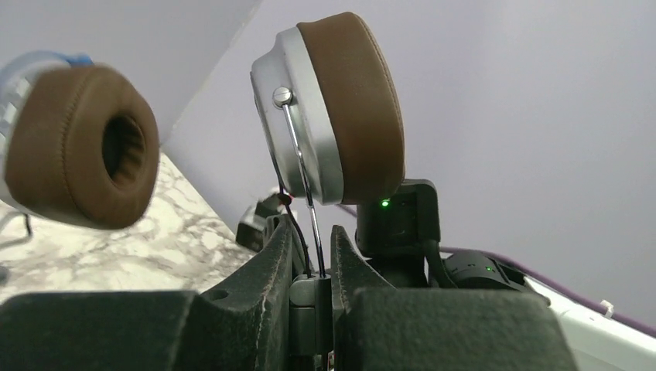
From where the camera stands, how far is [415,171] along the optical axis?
0.628m

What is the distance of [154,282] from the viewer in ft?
1.584

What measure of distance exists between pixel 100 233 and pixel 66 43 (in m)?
0.284

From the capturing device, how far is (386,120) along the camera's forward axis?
111mm

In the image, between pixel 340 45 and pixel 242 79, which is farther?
pixel 242 79

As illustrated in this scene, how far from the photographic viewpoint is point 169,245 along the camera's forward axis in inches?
22.01

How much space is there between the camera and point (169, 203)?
640 millimetres

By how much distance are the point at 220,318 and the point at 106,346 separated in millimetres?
14

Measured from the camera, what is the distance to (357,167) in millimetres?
116

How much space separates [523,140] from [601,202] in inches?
6.00

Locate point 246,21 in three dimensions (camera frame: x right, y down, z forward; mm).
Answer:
(-182, -360, 712)

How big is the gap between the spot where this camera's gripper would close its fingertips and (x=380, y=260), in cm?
16.2

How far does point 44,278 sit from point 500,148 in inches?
26.72

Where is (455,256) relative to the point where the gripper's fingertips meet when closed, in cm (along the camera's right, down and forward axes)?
(12.1, 4.3, 15.7)

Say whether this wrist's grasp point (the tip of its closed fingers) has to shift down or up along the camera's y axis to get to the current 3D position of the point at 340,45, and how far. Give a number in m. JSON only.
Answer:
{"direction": "up", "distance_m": 0.067}

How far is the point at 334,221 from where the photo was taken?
674 mm

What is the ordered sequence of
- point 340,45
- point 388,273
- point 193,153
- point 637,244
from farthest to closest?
1. point 193,153
2. point 637,244
3. point 388,273
4. point 340,45

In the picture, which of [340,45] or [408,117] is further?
[408,117]

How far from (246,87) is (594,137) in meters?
0.650

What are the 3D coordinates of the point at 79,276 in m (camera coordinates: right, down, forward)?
(-0.315, 0.109, 0.414)

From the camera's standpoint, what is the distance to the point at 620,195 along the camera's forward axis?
1.692 ft

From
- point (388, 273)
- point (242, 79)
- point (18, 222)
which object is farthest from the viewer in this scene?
point (242, 79)

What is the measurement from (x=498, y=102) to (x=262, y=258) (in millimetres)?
591

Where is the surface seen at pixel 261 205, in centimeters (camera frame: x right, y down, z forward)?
(-6.5, 1.5, 31.0)

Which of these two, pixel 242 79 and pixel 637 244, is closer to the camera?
pixel 637 244

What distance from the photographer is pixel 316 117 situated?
4.34 inches

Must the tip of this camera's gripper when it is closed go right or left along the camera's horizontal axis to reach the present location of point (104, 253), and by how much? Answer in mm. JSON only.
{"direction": "left", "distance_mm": 308}
